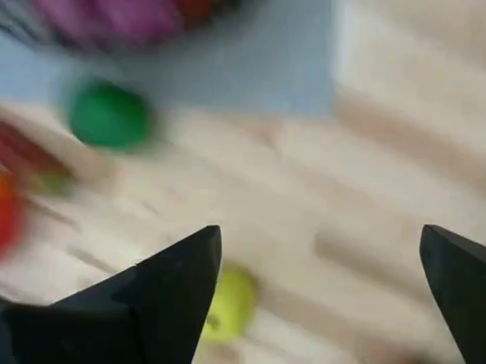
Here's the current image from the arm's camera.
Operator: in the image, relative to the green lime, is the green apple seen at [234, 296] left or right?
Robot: right
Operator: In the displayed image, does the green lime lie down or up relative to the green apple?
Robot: up
